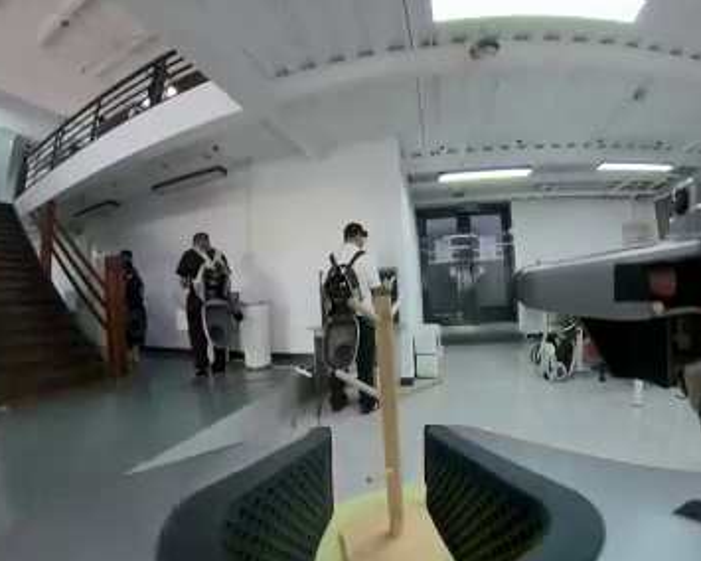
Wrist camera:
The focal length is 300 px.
**Question:** what's the real distance the point at (x=435, y=36) to the point at (x=232, y=91)
Use a full sentence.
**Answer:** The direct distance between the point at (x=435, y=36) and the point at (x=232, y=91) works out to 1.59 m.

**Question:** the depth at the point at (x=232, y=91)? Use a full sentence.
**Answer:** Seen from the camera, the point at (x=232, y=91) lies at a depth of 2.02 m.

**Question:** Find the distance between the point at (x=603, y=97) and the camera. Tell me briefly.
**Answer:** The depth of the point at (x=603, y=97) is 2.12 m.

**Question:** So how far away from us is the point at (x=435, y=36) in this picture? Tell me briefly.
**Answer:** The depth of the point at (x=435, y=36) is 1.76 m.

